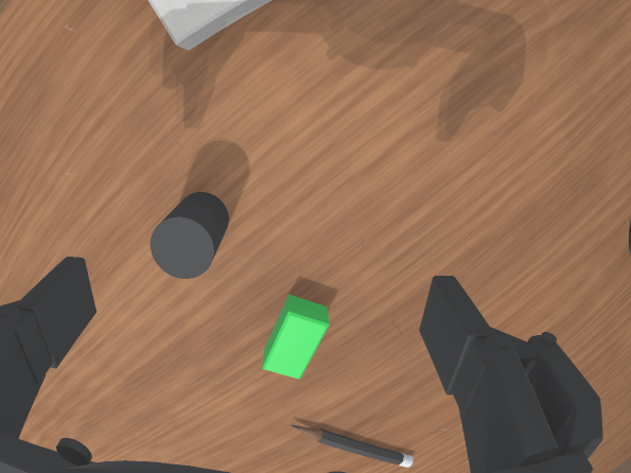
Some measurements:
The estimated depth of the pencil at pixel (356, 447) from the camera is 25.1 cm.
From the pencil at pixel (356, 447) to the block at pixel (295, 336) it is 12.7 cm.
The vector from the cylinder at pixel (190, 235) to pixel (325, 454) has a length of 21.8 cm.
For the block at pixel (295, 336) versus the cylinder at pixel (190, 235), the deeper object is the block.
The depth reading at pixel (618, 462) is 36.0 cm.
